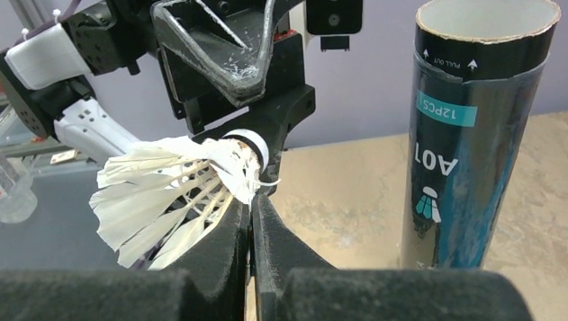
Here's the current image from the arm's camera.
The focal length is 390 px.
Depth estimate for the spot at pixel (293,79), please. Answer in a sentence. I'd say 0.283m.
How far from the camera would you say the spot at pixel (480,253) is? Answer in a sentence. That's 0.306m.
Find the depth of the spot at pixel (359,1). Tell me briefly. Close to 0.282m.
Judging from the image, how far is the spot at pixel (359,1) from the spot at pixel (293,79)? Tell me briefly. Looks like 0.073m.
